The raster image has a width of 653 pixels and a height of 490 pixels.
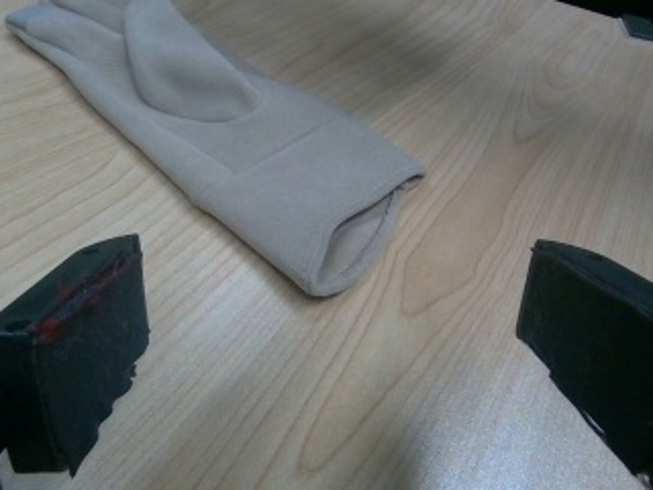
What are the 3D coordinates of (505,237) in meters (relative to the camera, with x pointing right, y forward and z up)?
(0.069, 0.177, 0.003)

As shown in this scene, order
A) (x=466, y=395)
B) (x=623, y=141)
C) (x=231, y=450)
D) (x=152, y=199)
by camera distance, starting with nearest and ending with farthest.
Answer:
(x=231, y=450) < (x=466, y=395) < (x=152, y=199) < (x=623, y=141)

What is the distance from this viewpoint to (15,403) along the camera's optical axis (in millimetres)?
58

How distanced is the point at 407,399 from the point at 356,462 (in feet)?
0.077

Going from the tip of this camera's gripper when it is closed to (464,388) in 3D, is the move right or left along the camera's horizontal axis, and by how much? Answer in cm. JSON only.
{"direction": "right", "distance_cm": 3.9}

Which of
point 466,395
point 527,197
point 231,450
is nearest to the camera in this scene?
point 231,450

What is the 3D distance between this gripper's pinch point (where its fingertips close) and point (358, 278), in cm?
4.0

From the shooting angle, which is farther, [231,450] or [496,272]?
[496,272]

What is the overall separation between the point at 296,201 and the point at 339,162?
32 mm

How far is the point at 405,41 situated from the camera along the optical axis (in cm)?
29.0

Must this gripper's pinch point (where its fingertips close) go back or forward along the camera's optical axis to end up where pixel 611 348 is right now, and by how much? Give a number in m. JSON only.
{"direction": "back", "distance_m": 0.040}

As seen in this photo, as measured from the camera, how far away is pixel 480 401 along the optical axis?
12.9 centimetres

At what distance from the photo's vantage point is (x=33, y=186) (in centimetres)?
15.9

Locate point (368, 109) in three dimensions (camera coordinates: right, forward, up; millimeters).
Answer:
(21, 228, 69)

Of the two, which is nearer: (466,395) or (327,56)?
(466,395)

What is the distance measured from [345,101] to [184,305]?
0.145m

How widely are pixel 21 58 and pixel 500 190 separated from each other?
0.811ft

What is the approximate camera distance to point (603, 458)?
123 mm

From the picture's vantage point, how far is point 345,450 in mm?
114

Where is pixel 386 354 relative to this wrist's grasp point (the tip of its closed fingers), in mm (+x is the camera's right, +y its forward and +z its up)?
(17, 20, -25)

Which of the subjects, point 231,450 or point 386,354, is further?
point 386,354

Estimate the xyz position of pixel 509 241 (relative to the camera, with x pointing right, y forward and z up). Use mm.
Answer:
(70, 176, 1)

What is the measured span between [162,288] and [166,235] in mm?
23

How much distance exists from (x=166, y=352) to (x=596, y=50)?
0.347 meters

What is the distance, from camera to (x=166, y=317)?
0.429ft

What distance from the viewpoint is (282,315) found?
0.138 meters

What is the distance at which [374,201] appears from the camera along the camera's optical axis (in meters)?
0.171
